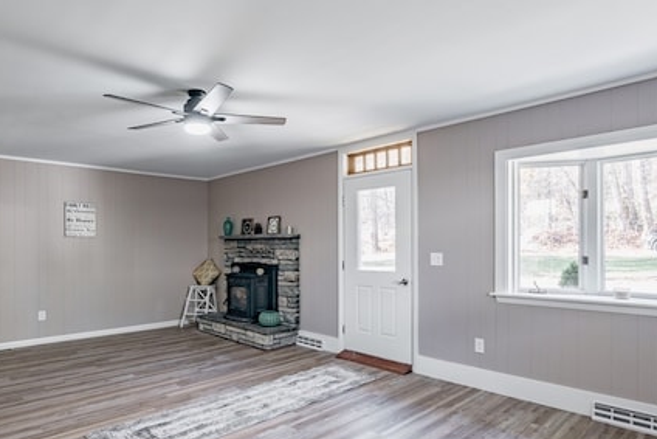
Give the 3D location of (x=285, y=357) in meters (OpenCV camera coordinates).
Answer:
(-0.51, 1.63, 4.87)

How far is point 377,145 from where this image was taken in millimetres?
4790

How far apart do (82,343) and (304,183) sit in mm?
3688

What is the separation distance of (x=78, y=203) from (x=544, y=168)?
5.85m

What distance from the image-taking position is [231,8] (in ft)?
7.04

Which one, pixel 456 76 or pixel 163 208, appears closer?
pixel 456 76

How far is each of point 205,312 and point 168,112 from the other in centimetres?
399

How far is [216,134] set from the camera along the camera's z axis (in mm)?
3508

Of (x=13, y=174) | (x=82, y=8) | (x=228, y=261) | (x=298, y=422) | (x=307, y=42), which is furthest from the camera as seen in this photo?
(x=228, y=261)

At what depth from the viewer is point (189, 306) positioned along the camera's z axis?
6939mm

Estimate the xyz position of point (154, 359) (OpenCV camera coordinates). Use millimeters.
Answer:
(-2040, 1635, 4779)

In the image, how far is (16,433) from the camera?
112 inches

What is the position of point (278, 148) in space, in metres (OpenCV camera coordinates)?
(-0.62, -0.84, 5.16)

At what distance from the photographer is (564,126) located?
3493 mm

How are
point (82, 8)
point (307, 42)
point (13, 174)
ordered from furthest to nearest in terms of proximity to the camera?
point (13, 174) > point (307, 42) > point (82, 8)

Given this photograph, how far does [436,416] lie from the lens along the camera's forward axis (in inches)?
127

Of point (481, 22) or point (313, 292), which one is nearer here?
point (481, 22)

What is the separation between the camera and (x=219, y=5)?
212 cm

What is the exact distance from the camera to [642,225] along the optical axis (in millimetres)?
3296

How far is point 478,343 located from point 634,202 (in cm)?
168

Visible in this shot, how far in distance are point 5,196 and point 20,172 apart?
1.18 feet

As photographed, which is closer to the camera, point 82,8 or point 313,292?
point 82,8

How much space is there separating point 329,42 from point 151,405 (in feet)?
10.1
